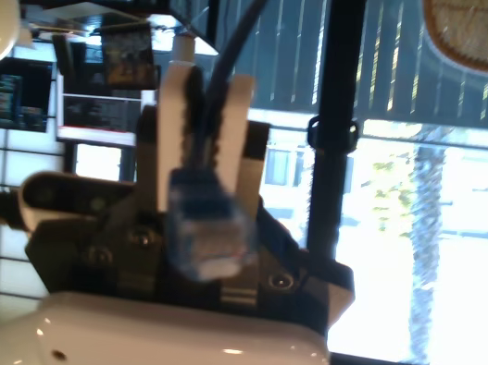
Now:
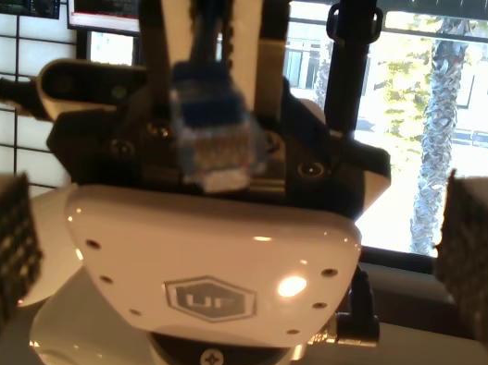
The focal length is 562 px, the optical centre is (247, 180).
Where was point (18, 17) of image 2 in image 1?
[7, 130]
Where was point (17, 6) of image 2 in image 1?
[6, 121]
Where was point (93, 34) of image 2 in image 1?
[80, 147]
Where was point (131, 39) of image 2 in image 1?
[118, 151]
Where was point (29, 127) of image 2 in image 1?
[12, 237]
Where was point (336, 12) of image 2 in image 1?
[315, 124]
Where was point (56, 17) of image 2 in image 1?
[44, 130]
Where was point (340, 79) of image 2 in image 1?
[322, 186]
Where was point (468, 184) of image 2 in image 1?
moved
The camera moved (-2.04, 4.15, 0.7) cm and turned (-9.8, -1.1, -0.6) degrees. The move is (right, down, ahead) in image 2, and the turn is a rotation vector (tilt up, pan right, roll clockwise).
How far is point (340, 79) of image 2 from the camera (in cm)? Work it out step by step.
In image 1: (322, 186)
Lens distortion: small
With the camera's turn undone = (322, 186) rotated by (9.8, 1.1, 0.6) degrees = (335, 90)
Disparity in y = 90 − 79 = 11 px
Pixels from centre = 90 − 180 = -90 px
Depth = (focal length × move down − pixels from centre × move ahead) / disparity = (562 × 4.15 − (-90) × 0.7) / 11 = (2332.3 − (-63)) / 11 = 2395.3 / 11 = 217.8 cm
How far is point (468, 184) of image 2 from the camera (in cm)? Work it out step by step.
In image 1: it moved, so can't triangulate
Depth ≈ 12.5 cm
